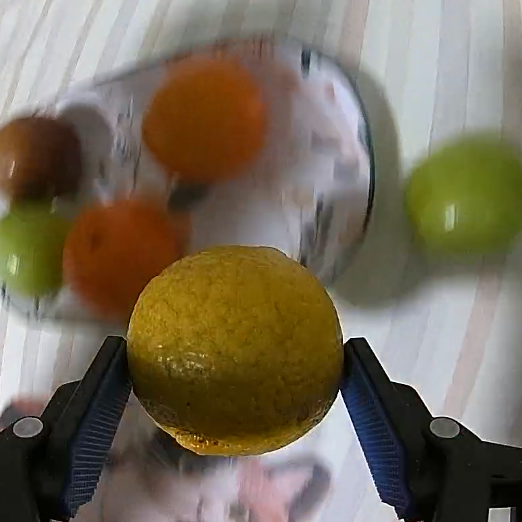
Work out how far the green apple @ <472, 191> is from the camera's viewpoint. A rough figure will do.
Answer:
approx. 139 millimeters
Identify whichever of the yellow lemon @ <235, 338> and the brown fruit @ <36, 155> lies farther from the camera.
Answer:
the brown fruit
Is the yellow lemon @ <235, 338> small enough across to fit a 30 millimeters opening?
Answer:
no
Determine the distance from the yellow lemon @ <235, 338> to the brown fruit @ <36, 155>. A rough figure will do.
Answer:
approx. 192 millimeters
